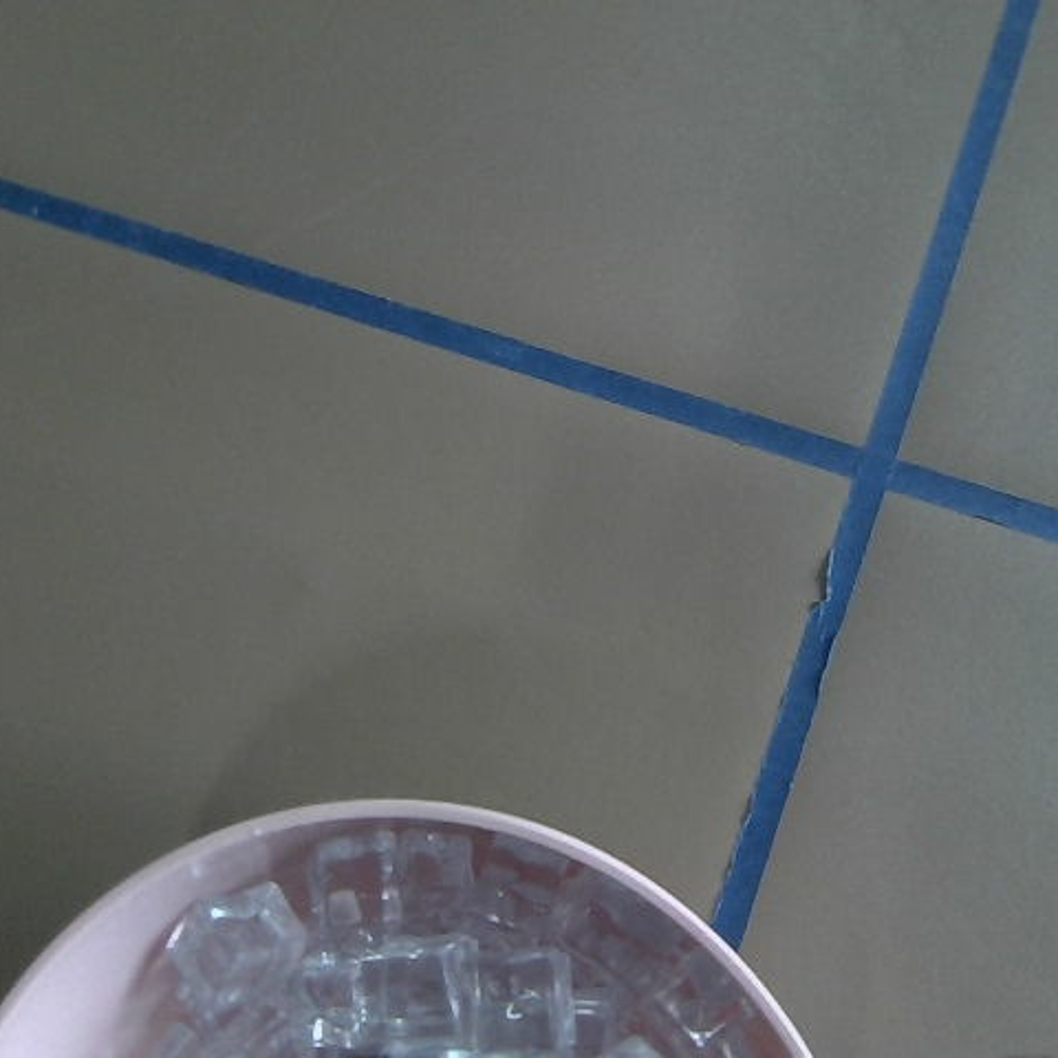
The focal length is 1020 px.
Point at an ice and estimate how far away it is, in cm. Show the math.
Location: (236, 946)
Opposite edges: (180, 975), (296, 919)
Span in the image = sqrt((296 - 180)^2 + (975 - 919)^2) = 129 px
Actual span: about 3.1 cm
Distance = focal length * actual span / span in the image = 1020 * 3.1 / 129 = 24.5 cm
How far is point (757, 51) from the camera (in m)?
0.33
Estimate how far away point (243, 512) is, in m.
0.33
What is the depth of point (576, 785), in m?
0.31
